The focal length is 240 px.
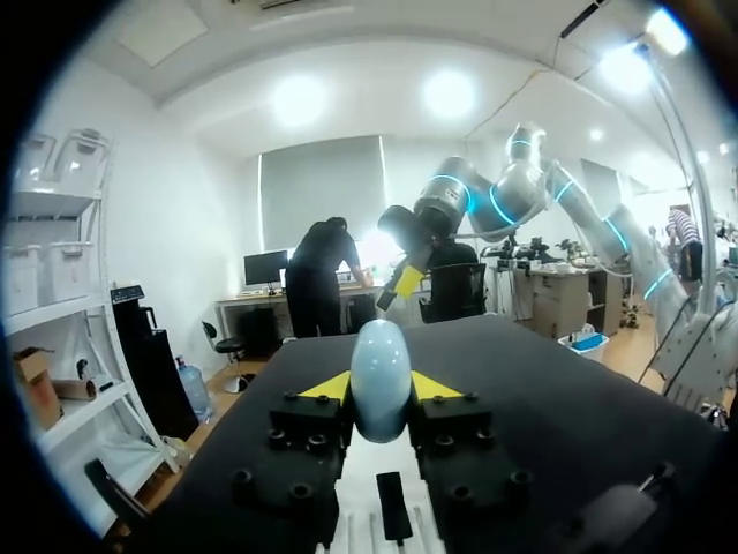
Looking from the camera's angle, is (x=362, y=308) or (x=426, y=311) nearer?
(x=426, y=311)

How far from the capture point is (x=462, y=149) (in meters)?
2.70

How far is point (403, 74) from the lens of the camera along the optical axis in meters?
1.50

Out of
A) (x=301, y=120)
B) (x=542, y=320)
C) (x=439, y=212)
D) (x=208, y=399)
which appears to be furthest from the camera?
(x=301, y=120)

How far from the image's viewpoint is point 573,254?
2.07m

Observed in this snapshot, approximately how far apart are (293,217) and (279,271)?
2.369 feet

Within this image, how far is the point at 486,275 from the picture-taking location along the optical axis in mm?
2638

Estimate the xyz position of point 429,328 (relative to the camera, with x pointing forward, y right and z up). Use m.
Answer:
(0.702, 0.147, -0.136)

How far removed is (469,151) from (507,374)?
10.348 feet

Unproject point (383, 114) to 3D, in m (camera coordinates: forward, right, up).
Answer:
(2.194, 0.039, 1.827)

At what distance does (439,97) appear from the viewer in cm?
187.7

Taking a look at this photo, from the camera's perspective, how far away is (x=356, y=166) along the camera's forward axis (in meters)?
2.68

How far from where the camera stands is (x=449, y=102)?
194.6 cm

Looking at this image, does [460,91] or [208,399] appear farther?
[460,91]

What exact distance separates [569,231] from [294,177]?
150.79 inches

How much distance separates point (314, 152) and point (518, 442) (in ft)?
10.43

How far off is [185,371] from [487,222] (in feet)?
5.93

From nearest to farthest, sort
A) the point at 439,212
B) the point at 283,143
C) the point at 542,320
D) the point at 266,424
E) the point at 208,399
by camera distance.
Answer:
the point at 266,424 < the point at 439,212 < the point at 208,399 < the point at 542,320 < the point at 283,143

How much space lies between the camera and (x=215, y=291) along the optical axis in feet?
6.71

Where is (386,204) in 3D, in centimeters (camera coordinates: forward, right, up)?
(274.3, 8.2, 90.7)

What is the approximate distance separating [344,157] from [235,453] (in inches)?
118.56

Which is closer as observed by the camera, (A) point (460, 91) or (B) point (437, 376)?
(B) point (437, 376)

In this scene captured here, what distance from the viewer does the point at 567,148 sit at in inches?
90.59
